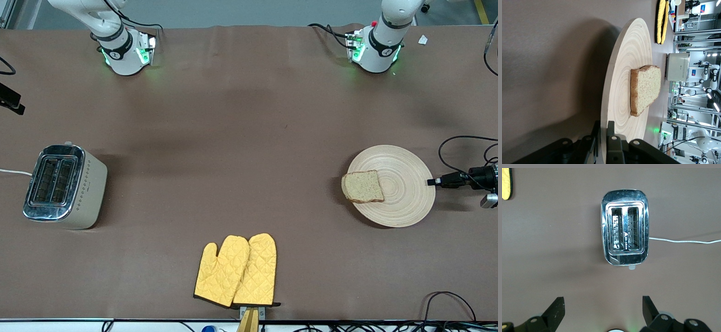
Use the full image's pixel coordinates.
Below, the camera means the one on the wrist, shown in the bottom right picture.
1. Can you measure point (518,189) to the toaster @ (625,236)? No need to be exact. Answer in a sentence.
The segment joining point (518,189) and the toaster @ (625,236) has a length of 51 cm.
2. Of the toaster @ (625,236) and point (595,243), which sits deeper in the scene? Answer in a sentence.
Comparing the toaster @ (625,236) with point (595,243), the object at greater depth is point (595,243).
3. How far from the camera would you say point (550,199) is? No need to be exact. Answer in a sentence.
From the viewpoint of this photo, point (550,199) is 58 cm away.
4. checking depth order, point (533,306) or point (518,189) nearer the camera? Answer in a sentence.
Of point (533,306) and point (518,189), the lower depth value goes to point (518,189).
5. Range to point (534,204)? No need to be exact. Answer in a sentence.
Point (534,204) appears at a camera distance of 58 cm.
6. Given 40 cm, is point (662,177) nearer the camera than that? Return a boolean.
False
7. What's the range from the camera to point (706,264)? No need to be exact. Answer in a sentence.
From the lens, point (706,264) is about 65 cm away.
